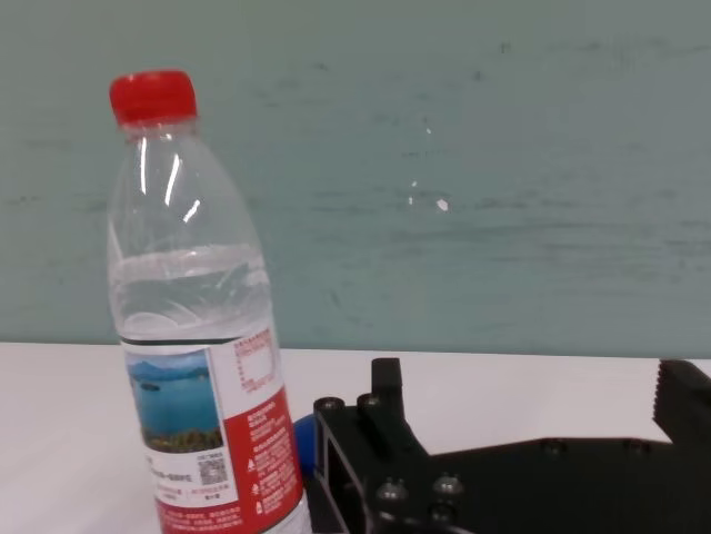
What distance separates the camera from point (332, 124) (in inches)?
21.51

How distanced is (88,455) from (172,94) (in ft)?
1.002

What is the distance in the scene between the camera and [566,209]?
0.496m

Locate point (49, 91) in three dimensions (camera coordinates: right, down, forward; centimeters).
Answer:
(-30.0, -17.5, 64.5)

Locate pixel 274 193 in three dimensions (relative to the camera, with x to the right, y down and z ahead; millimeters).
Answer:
(-79, -72, 585)

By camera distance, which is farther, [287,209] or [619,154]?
[287,209]

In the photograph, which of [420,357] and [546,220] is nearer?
[546,220]

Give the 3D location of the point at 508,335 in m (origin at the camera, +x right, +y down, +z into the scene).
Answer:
(0.115, 0.047, 0.540)

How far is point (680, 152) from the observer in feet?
1.501

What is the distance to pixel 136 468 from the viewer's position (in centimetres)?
43.9

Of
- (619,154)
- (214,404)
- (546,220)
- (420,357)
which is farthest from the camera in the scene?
(420,357)

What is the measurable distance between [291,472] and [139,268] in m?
0.111

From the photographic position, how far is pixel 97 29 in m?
0.604

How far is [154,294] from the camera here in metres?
0.259

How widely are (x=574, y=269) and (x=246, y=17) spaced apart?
0.328m

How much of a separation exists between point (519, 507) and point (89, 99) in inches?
24.70

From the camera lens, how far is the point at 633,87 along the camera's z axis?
1.499 feet

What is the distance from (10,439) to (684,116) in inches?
20.95

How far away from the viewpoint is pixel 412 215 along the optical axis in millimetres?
542

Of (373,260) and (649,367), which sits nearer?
(649,367)

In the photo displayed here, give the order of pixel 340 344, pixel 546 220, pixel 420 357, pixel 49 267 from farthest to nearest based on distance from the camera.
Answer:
1. pixel 49 267
2. pixel 340 344
3. pixel 420 357
4. pixel 546 220

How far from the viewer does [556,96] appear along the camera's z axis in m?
0.477

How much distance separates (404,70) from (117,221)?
1.003 ft
